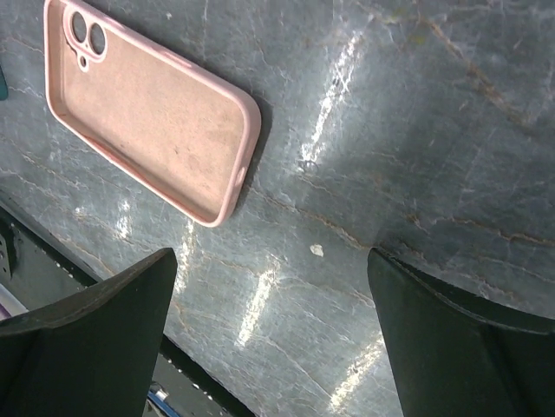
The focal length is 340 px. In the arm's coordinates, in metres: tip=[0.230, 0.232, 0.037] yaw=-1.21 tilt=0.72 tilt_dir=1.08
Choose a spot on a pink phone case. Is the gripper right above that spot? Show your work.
Pink phone case: pixel (166, 121)
Spot straight below the gripper: (298, 235)
Offset right in the image ≈ -0.082 m
Offset up in the image ≈ 0.052 m
Image right, in the arm's axes = (cos(yaw), sin(yaw)) = (cos(-1.21), sin(-1.21)) = (0.353, -0.936)
Image up, in the arm's axes = (-sin(yaw), cos(yaw)) = (0.936, 0.353)
Move = offset right * image right + offset up * image up = -0.082 * (0.353, -0.936) + 0.052 * (0.936, 0.353) = (0.020, 0.095) m
Goal = tip + move = (0.230, 0.232) + (0.020, 0.095) = (0.250, 0.327) m
Length of the move = sqrt(0.020^2 + 0.095^2) = 0.097 m
Lined up (within 0.02 m)? 0.097 >= 0.02, so no
